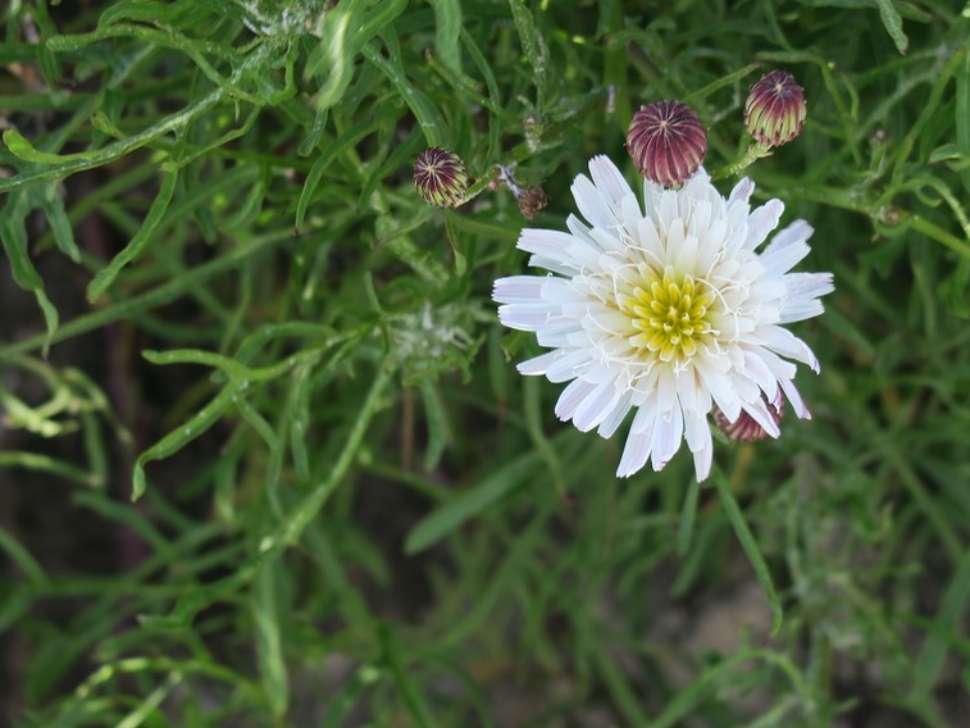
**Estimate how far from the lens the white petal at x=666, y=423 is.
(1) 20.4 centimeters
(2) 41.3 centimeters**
1

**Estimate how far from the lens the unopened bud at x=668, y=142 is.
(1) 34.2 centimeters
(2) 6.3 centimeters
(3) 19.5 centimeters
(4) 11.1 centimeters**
3

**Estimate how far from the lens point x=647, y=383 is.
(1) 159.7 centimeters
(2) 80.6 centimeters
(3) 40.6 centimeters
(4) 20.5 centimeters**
4

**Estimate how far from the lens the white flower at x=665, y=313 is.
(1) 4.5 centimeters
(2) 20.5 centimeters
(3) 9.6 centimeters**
2

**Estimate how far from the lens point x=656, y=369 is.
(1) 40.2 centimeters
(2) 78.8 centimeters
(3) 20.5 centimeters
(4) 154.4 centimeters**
3

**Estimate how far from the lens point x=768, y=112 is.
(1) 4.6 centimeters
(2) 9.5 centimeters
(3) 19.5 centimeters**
3

